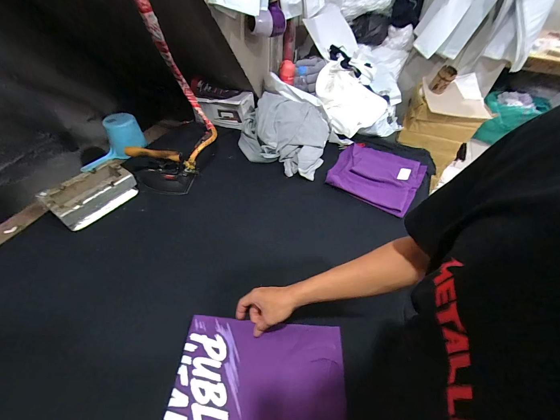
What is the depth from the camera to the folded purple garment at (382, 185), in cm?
92.4
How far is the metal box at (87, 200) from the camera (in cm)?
79.1
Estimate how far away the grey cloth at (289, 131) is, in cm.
97.3
